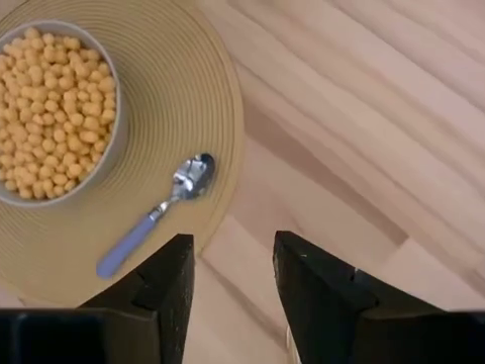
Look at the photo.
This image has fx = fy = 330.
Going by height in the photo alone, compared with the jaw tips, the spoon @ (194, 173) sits higher.
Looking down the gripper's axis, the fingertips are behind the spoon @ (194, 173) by 19.4 cm.
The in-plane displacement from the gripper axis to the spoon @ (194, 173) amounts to 2.1 cm to the left and 4.3 cm down.
